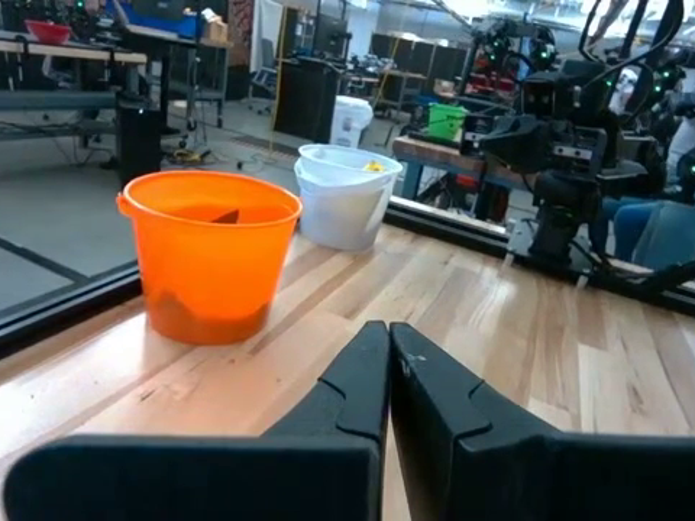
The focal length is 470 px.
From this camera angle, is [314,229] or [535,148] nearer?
[535,148]

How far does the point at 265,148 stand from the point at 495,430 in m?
5.079

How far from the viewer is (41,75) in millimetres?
3216

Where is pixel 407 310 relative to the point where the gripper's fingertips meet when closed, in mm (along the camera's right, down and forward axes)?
(56, 35, 410)

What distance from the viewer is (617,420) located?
40.0cm

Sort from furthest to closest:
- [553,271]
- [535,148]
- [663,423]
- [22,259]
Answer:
[22,259] → [553,271] → [535,148] → [663,423]

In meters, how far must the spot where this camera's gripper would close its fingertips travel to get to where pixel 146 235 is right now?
0.298

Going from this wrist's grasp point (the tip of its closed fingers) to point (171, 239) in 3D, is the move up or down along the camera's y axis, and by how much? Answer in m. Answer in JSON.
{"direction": "up", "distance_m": 0.036}

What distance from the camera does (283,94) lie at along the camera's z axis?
4930 millimetres

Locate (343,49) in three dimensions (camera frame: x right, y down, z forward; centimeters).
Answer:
(-3.8, -209.7, 467.3)

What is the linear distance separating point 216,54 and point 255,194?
15.787ft

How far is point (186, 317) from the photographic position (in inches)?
15.08

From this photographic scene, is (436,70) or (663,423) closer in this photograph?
(663,423)

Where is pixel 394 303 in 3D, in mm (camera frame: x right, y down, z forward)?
(53, 49, 532)

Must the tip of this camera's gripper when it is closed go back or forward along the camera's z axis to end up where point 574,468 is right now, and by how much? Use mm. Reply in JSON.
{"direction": "back", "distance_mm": 73}

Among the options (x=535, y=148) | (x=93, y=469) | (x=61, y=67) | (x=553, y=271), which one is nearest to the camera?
(x=93, y=469)

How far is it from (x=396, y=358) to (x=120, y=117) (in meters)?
3.476

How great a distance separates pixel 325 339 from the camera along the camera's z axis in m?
0.439

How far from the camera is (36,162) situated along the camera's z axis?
341.8cm

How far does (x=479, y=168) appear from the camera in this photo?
169.7cm

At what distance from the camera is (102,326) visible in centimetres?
39.7

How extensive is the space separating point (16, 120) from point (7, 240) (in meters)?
1.716

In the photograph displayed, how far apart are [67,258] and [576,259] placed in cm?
226.5

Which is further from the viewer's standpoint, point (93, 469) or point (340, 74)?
point (340, 74)

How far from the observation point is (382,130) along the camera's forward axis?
5.402m

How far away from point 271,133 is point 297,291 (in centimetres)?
500.1

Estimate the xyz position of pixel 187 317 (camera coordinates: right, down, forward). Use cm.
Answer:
(-13.1, 4.7, 38.3)
